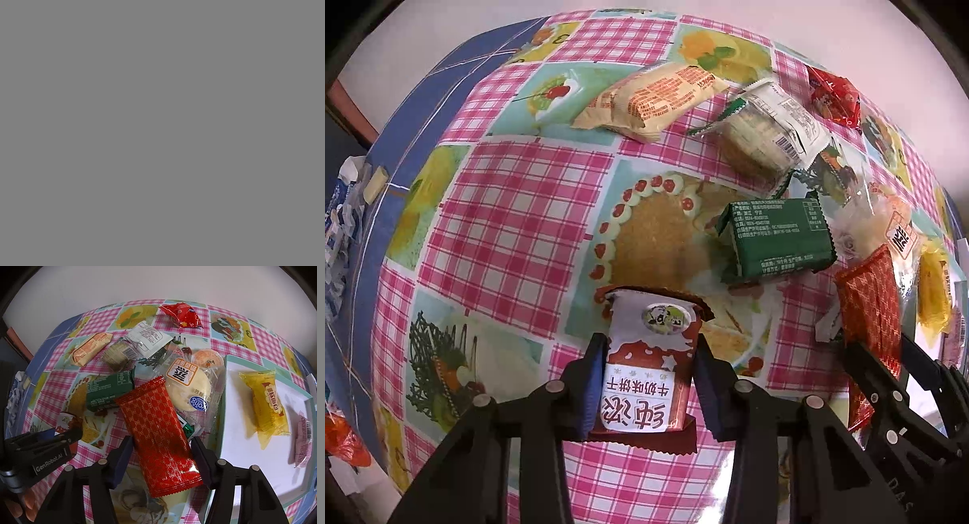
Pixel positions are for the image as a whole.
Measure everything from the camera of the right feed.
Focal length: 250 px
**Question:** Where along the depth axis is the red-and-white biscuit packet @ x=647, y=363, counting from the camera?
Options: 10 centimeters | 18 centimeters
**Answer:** 10 centimeters

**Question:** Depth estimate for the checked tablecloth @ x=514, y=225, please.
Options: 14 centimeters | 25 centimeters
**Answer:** 14 centimeters

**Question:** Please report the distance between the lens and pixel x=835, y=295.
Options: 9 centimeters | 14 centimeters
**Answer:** 14 centimeters

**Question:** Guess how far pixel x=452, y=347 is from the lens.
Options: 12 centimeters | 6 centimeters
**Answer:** 12 centimeters

